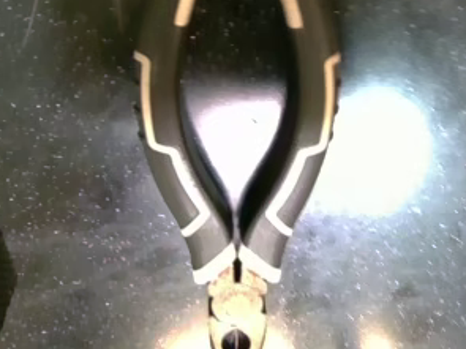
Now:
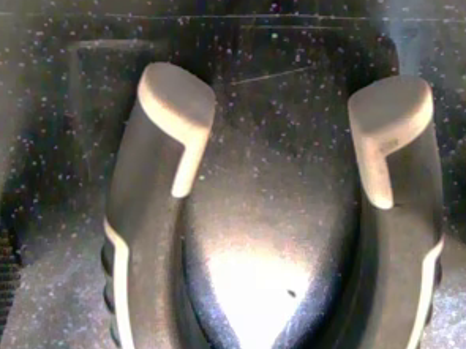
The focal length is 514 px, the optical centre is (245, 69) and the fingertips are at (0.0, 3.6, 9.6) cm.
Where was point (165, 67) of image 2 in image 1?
out of view
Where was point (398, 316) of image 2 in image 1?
[315, 104]
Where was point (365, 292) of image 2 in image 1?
[295, 95]
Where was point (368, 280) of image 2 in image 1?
[296, 88]
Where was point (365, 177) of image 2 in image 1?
[285, 11]
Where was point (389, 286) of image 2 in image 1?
[307, 84]
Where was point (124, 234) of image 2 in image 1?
[147, 53]
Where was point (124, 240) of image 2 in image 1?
[147, 57]
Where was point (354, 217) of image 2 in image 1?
[287, 58]
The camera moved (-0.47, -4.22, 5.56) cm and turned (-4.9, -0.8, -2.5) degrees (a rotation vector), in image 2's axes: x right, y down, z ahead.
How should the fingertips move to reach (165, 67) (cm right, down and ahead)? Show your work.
In image 1: out of view, so can't triangulate
Depth ≈ 7.9 cm
Right of the camera = (x - centre x) × depth / focal length = (165 - 245) × 7.9 / 514 = -1.2 cm
Down from the camera = (y - centre y) × depth / focal length = (67 - 69) × 7.9 / 514 = 0.0 cm
From the fingertips = (right, down, depth) - fingertips = (-1.2, 0.0, 7.9) - (0.0, 3.6, 9.6) = (-1.2, -3.6, -1.7) cm
Is that point where the fingertips would close? no
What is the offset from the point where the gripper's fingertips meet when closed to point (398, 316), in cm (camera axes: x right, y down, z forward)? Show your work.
In image 1: (315, 104)
Lens distortion: small
Corrected for the turn = (315, 104) rotated by (4.9, 0.8, 2.5) degrees = (322, 63)
Disparity in y = 63 - 316 = -253 px
Pixels from centre = 63 - 69 = -6 px
Depth = (focal length × move down - pixels from centre × move ahead) / disparity = (514 × (-4.22) - (-6) × 5.56) / (-253) = (-2169.08 - (-33.36)) / (-253) = -2135.72 / (-253) = 8.4 cm
Right of the camera = (x - centre x) × depth / focal length = (398 - 245) × 8.4 / 514 = 2.5 cm
Down from the camera = (y - centre y) × depth / focal length = (316 - 69) × 8.4 / 514 = 4.0 cm
From the fingertips = (right, down, depth) - fingertips = (2.5, 4.0, 8.4) - (0.0, 3.6, 9.6) = (2.5, 0.4, -1.2) cm
Is that point where the fingertips would close? maybe
